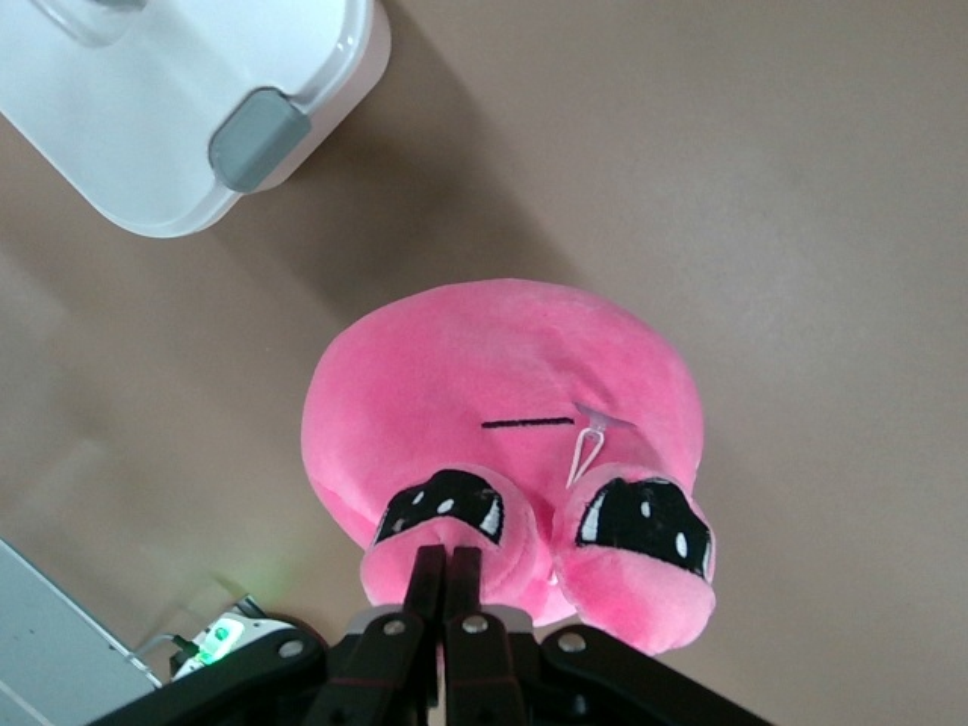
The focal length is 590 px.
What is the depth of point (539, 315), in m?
0.231
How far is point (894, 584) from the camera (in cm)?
55.3
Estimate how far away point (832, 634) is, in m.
0.580
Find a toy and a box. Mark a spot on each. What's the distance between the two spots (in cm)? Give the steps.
Toy: at (498, 395), depth ~ 21.7 cm
Box: at (198, 121), depth ~ 35.5 cm
Difference across the image ~ 24.2 cm
Depth difference = 35.5 - 21.7 = 13.8 cm
Distance = sqrt(difference across the image**2 + depth difference**2) = sqrt(24.2**2 + 13.8**2) = 27.9 cm
